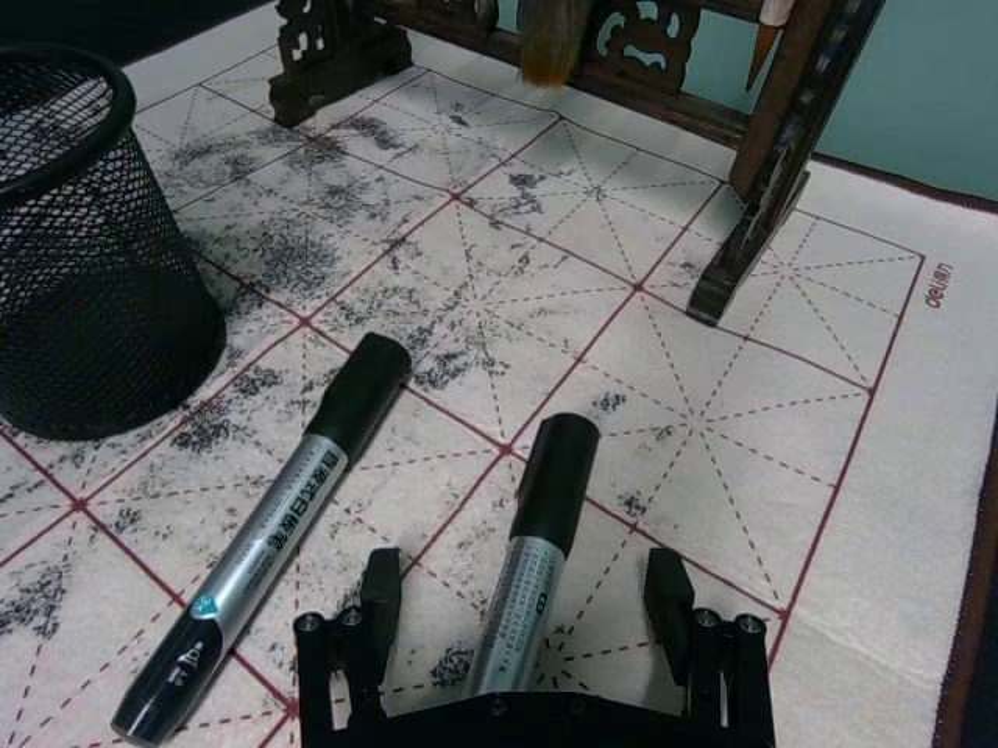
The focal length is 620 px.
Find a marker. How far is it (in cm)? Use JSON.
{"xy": [359, 398], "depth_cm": 20.9}
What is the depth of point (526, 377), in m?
0.235
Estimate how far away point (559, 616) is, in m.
0.180
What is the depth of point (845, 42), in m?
0.196
